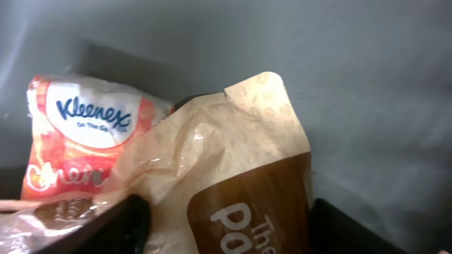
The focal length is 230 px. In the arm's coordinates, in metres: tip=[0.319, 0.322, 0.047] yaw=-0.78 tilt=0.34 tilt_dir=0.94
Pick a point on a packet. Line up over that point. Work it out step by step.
Packet: pixel (93, 113)
Going straight down, the gripper lands at: (224, 209)
Error right in the picture ≈ -0.050 m
Error up in the picture ≈ 0.039 m
Picture right, in the arm's axes = (cos(yaw), sin(yaw)) = (cos(-0.78), sin(-0.78)) = (0.711, -0.703)
Picture up, in the arm's axes = (-sin(yaw), cos(yaw)) = (0.703, 0.711)
Move = error right * picture right + error up * picture up = -0.050 * (0.711, -0.703) + 0.039 * (0.703, 0.711) = (-0.008, 0.063) m
Goal = tip + move = (0.319, 0.322) + (-0.008, 0.063) = (0.311, 0.385) m
Distance to move = sqrt((-0.008)^2 + 0.063^2) = 0.064 m
Lined up before the move (within 0.02 m)? 0.064 >= 0.02, so no
